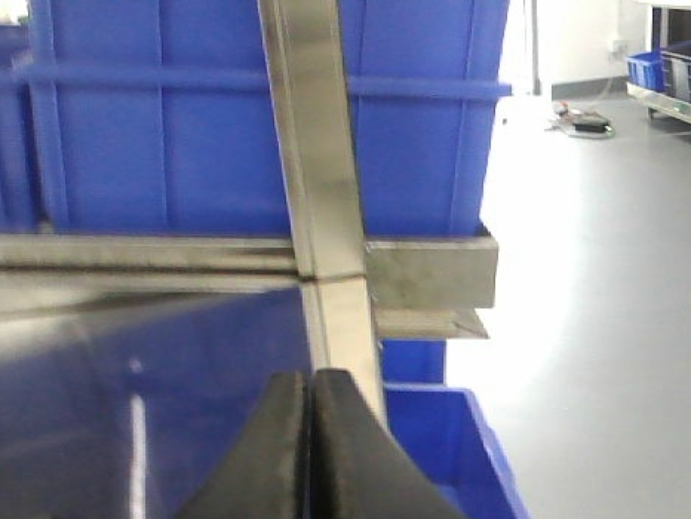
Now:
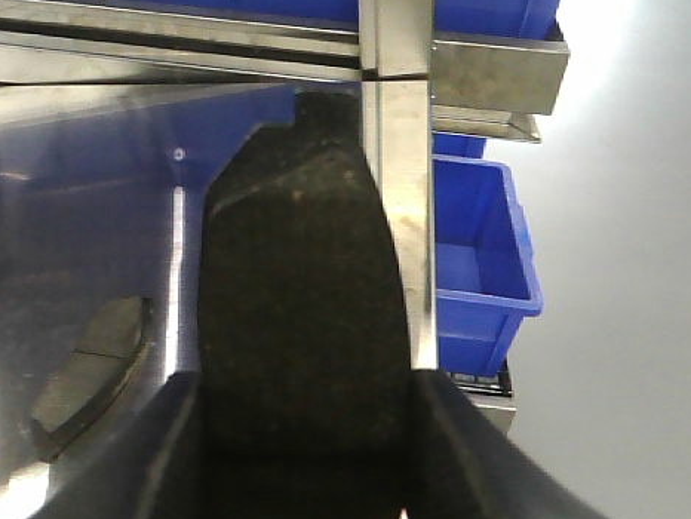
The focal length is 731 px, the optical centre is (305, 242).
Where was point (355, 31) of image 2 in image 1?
[289, 243]
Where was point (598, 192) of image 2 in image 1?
[568, 418]
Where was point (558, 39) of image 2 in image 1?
[486, 235]
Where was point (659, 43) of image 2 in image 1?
[594, 275]
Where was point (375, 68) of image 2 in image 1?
[313, 272]
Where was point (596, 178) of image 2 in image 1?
[564, 405]
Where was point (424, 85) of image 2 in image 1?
[362, 282]
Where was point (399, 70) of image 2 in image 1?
[336, 270]
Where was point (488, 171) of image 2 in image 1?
[452, 397]
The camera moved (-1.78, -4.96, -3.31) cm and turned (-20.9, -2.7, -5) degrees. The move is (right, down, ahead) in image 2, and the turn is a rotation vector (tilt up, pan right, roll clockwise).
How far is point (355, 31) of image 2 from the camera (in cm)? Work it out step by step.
Match in image 1: (289, 243)
Lens distortion: small
Corrected for the turn = (289, 243) rotated by (20.9, 2.7, 5) degrees = (336, -36)
Parallax in y = -36 - 31 = -67 px
Pixels from centre = -36 - 242 = -278 px
Depth = (focal length * move down - pixels from centre * move ahead) / parallax = (731 * (-4.96) - (-278) * (-3.31)) / (-67) = (-3625.76 - 920.18) / (-67) = -4545.94 / (-67) = 67.8 cm
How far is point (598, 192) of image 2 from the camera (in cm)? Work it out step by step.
Match in image 1: (568, 418)
Lens distortion: small
Corrected for the turn = (568, 418) rotated by (20.9, 2.7, 5) degrees = (596, 172)
Parallax in y = 172 - 192 = -20 px
Pixels from centre = 172 - 242 = -70 px
Depth = (focal length * move down - pixels from centre * move ahead) / parallax = (731 * (-4.96) - (-70) * (-3.31)) / (-20) = (-3625.76 - 231.7) / (-20) = -3857.46 / (-20) = 192.9 cm
